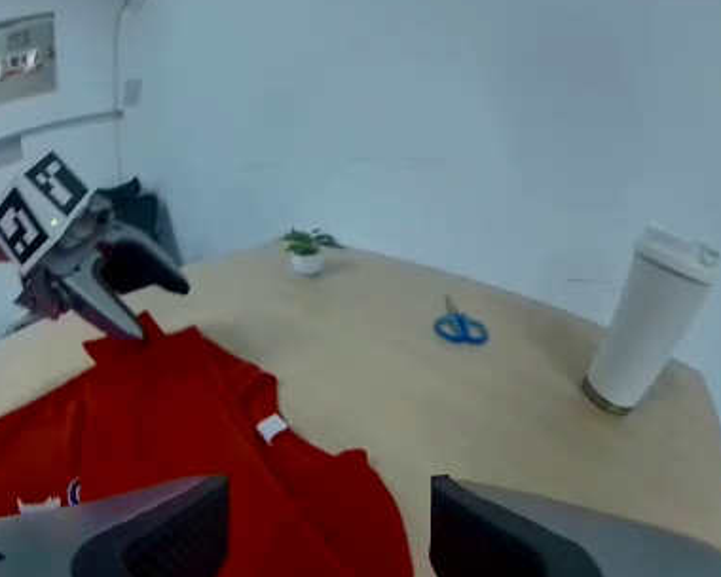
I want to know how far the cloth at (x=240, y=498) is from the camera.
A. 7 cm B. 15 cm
B
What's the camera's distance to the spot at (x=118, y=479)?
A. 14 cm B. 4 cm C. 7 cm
A
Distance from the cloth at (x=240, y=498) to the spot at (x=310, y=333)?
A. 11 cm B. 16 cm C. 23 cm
C
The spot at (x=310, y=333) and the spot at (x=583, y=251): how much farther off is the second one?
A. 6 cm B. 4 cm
A
